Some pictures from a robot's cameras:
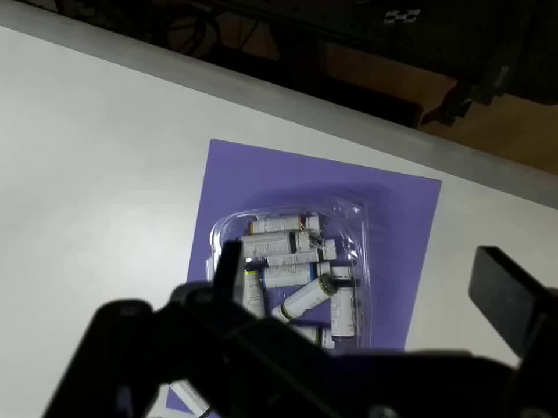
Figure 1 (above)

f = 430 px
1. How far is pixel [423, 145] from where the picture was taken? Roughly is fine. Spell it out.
Forty-six centimetres
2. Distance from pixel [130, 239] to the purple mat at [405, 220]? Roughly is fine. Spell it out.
Thirty-two centimetres
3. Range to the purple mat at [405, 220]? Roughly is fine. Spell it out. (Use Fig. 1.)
Forty-seven centimetres
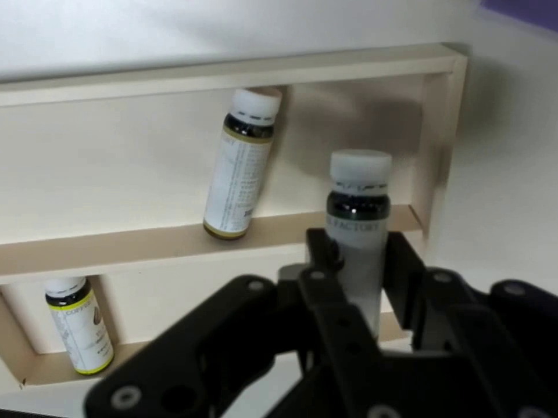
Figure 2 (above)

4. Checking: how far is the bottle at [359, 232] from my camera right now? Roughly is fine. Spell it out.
Sixteen centimetres
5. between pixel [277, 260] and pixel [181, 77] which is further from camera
Pixel [277, 260]
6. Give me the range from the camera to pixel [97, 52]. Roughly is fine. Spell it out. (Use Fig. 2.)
Nineteen centimetres
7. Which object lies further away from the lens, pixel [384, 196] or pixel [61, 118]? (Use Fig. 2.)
Pixel [61, 118]
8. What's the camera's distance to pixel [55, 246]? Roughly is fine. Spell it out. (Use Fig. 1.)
Fifty-two centimetres
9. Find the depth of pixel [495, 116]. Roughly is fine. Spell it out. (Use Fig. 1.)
One hundred thirty-seven centimetres
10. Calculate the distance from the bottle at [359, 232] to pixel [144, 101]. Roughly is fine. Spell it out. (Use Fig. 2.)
Twelve centimetres
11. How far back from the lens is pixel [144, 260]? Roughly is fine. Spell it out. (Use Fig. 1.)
Fifty-one centimetres
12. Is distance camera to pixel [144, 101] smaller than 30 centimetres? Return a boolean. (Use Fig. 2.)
True
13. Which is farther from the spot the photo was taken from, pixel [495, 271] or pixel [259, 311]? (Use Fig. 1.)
Pixel [259, 311]
